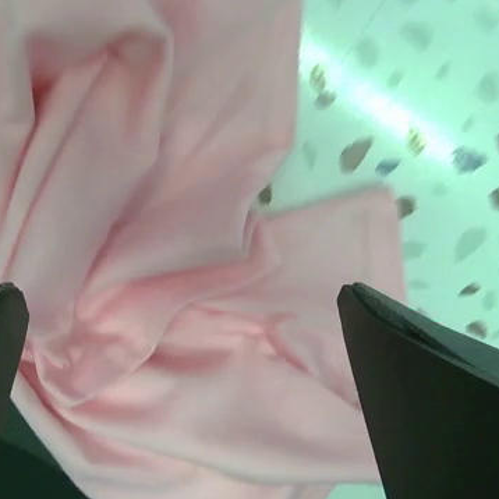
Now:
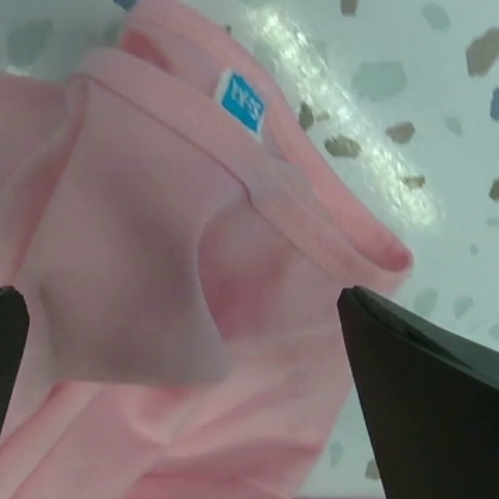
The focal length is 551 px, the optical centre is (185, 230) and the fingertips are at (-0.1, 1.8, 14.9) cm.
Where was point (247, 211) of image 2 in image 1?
out of view
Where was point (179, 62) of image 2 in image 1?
out of view
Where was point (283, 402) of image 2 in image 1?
[244, 104]
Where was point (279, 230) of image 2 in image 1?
out of view
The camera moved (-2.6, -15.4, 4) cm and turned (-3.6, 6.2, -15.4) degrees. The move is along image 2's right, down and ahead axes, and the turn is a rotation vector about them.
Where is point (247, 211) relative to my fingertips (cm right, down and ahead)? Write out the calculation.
Match in image 1: out of view, so can't triangulate
Depth by eye: about 19.1 cm
Right of the camera = (x - centre x) * depth / focal length = (247 - 185) * 19.1 / 551 = 2.1 cm
Down from the camera = (y - centre y) * depth / focal length = (211 - 230) * 19.1 / 551 = -0.7 cm
Offset = (right, down, depth) - fingertips = (2.1, -0.7, 19.1) - (-0.1, 1.8, 14.9) = (2.2, -2.5, 4.2) cm
Between the fingers? no
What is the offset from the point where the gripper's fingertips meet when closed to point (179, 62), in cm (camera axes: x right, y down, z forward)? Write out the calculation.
Match in image 1: out of view, so can't triangulate
Depth by eye: about 18.2 cm
Right of the camera = (x - centre x) * depth / focal length = (179 - 185) * 18.2 / 551 = -0.2 cm
Down from the camera = (y - centre y) * depth / focal length = (62 - 230) * 18.2 / 551 = -5.5 cm
Offset = (right, down, depth) - fingertips = (-0.2, -5.5, 18.2) - (-0.1, 1.8, 14.9) = (-0.1, -7.3, 3.3) cm
Between the fingers? no
